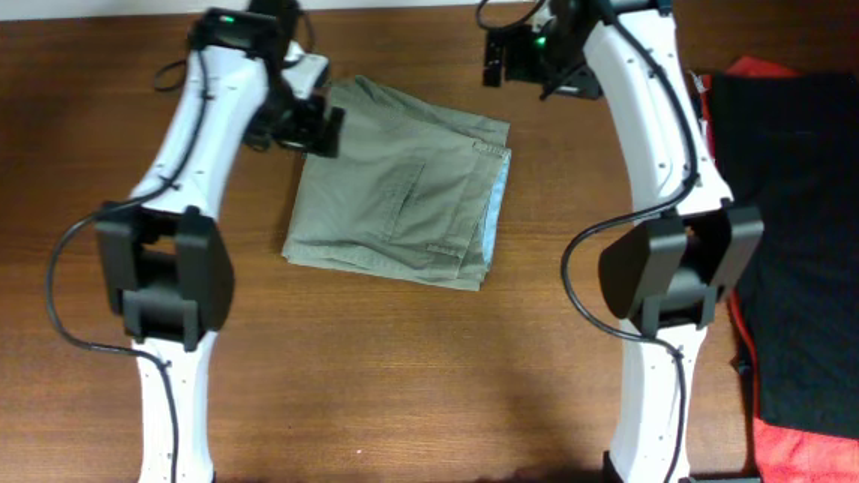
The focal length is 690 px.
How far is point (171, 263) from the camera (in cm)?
58.6
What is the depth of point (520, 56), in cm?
76.2
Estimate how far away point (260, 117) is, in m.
0.770
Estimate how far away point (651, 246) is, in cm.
51.6
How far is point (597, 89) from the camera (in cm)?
79.1
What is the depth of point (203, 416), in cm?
66.2
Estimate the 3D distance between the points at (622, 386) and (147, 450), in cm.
45.9
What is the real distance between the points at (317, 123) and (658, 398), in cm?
46.4
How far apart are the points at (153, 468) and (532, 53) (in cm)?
57.8
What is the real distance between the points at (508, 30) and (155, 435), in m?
0.568
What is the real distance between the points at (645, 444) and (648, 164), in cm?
27.9
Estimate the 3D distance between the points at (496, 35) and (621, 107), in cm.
24.0
